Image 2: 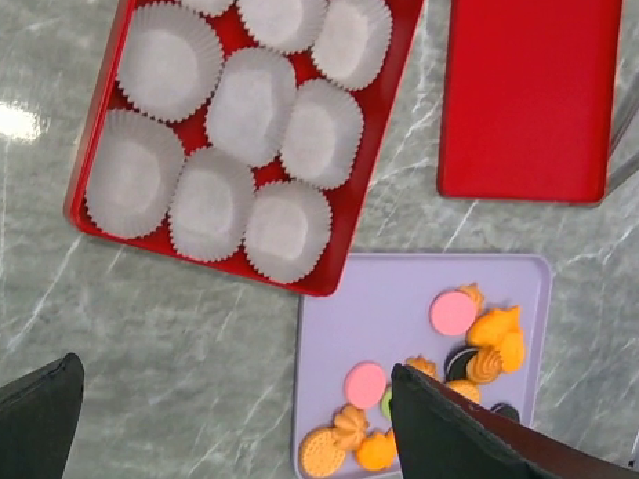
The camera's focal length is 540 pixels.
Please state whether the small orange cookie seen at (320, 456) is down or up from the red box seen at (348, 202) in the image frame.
Down
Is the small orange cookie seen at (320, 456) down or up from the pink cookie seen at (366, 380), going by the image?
Down
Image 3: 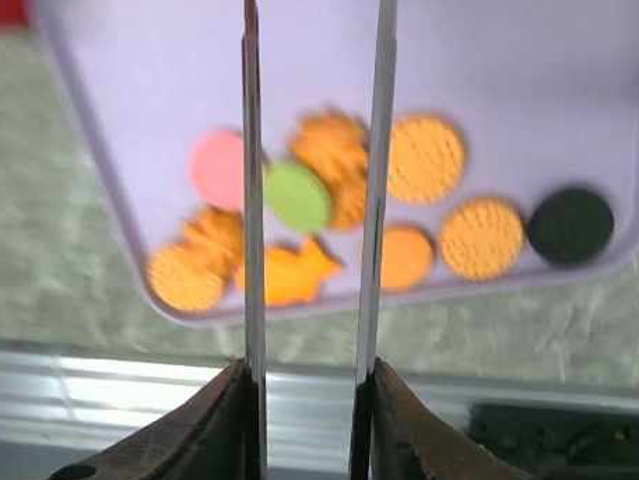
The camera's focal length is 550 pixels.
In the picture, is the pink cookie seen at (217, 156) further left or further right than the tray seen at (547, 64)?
Left
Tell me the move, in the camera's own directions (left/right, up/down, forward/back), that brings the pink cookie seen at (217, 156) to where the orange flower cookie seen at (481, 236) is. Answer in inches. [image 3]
Right 5.9 in, then down 1.8 in, then forward 0.1 in
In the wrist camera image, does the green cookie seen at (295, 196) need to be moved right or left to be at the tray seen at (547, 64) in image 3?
Right
